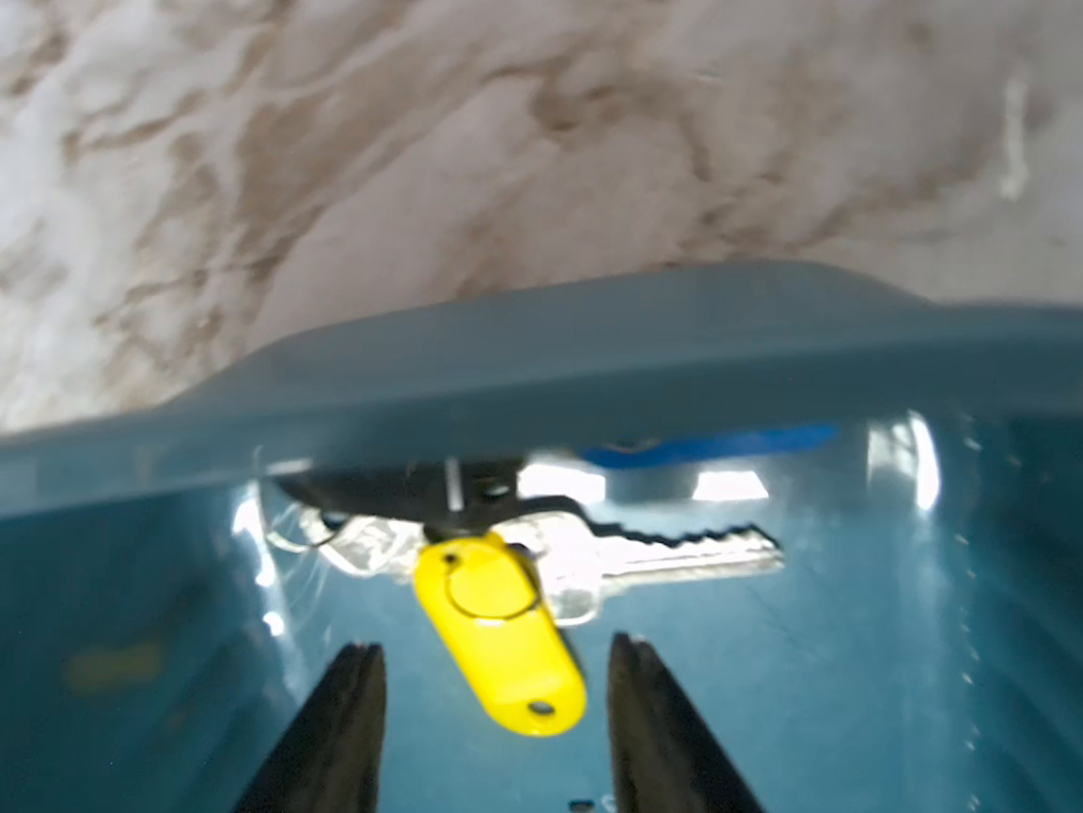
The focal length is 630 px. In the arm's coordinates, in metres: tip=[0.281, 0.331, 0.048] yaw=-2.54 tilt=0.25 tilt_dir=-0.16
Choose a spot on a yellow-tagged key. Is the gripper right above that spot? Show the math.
Yellow-tagged key: pixel (477, 589)
Going straight down, the gripper lands at: (525, 569)
Error right in the image ≈ -0.009 m
Error up in the image ≈ -0.005 m
Image right, in the arm's axes = (cos(yaw), sin(yaw)) = (cos(-2.54), sin(-2.54)) = (-0.824, -0.566)
Image up, in the arm's axes = (-sin(yaw), cos(yaw)) = (0.566, -0.824)
Move = error right · image right + error up · image up = -0.009 · (-0.824, -0.566) + (-0.005) · (0.566, -0.824) = (0.005, 0.009) m
New position = tip + move = (0.281, 0.331) + (0.005, 0.009) = (0.286, 0.340) m
Distance to move = √(0.005² + 0.009²) = 0.010 m
Lined up (within 0.02 m)? 0.010 < 0.02, so yes
